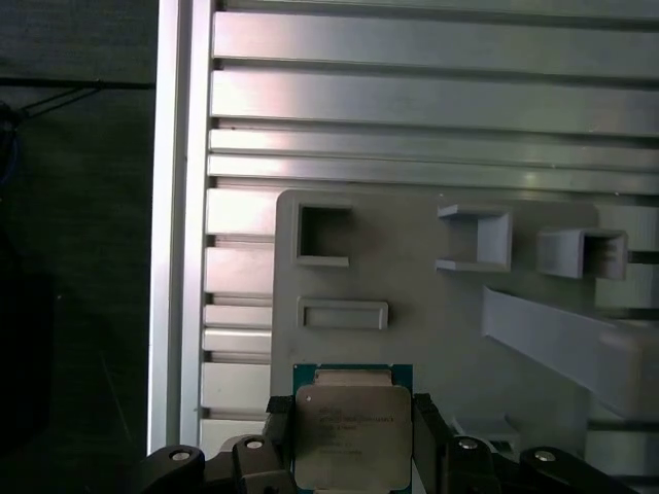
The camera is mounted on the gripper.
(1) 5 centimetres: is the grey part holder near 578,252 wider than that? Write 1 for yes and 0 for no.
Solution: 0
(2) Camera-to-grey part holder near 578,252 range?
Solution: Along the camera's viewing axis, the grey part holder near 578,252 is 23.5 centimetres out.
